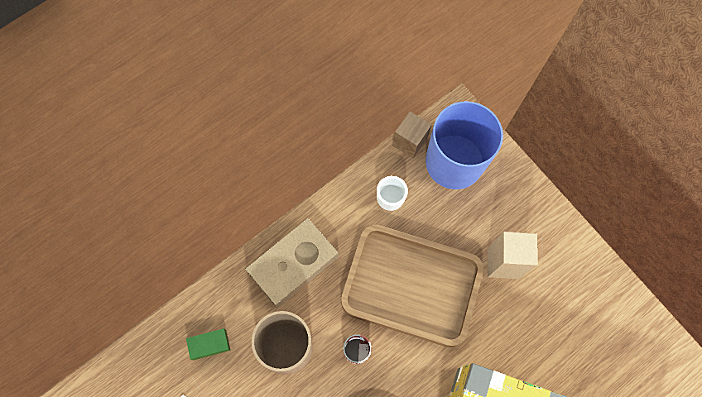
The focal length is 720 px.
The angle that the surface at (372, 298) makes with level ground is 0 degrees.
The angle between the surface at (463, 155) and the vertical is 90 degrees.
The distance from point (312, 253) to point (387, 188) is 13.1 cm.
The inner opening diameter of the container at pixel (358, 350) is 3.0 cm.
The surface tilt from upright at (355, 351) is 90 degrees.
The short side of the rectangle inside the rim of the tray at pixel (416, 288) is 10.3 cm.
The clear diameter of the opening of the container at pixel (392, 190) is 3.2 cm.
